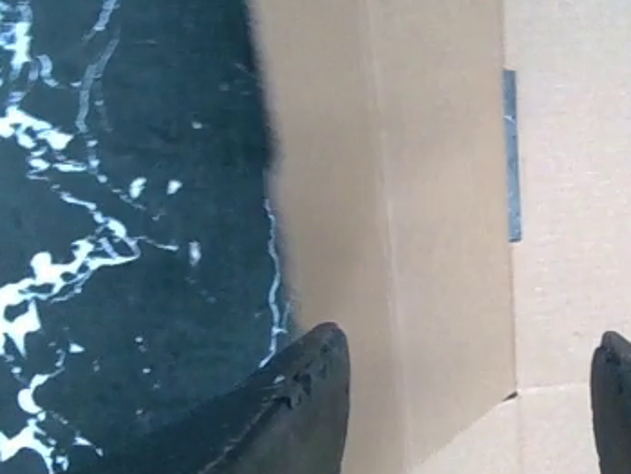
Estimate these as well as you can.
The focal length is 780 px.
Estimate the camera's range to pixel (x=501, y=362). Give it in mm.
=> 284mm
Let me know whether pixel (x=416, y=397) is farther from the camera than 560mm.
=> no
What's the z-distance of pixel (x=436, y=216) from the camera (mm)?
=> 268mm
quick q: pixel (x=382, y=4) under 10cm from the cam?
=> no
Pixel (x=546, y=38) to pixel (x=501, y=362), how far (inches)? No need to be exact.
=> 5in
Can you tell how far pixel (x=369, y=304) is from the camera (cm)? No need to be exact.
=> 28cm
